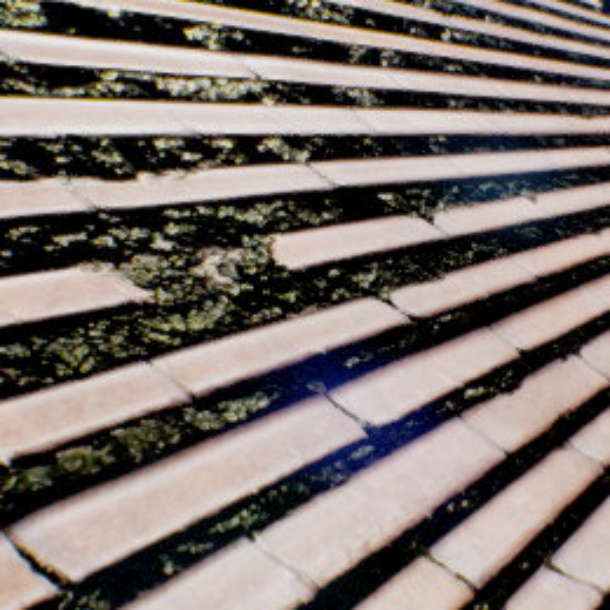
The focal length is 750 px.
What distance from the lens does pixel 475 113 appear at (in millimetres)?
2784

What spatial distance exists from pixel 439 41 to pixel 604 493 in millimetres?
1926

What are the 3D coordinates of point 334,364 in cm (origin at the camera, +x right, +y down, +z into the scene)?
(7, 13, 165)

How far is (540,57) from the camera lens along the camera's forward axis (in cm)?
361

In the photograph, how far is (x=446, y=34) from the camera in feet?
10.1

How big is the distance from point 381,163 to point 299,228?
502mm

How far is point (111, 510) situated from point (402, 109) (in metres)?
1.70

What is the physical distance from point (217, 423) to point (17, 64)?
0.86m

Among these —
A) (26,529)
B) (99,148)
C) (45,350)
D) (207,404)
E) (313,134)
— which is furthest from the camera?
(313,134)

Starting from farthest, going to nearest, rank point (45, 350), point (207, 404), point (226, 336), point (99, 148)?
point (99, 148) > point (226, 336) > point (207, 404) > point (45, 350)

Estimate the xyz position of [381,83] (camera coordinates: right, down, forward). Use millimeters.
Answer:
(266, -747, 2491)

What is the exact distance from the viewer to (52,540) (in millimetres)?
1161

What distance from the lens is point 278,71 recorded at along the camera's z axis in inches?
85.7

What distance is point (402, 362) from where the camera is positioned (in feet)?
5.81

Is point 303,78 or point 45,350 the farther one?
point 303,78

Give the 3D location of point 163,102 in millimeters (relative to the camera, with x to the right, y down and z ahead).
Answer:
(-316, -478, 1830)

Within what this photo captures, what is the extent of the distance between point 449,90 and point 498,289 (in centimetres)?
97

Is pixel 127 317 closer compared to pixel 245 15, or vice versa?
pixel 127 317

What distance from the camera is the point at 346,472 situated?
150cm

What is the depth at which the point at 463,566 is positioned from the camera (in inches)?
59.9

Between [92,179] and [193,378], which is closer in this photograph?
[193,378]

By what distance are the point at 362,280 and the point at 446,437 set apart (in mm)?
438

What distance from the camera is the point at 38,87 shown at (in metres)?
1.64
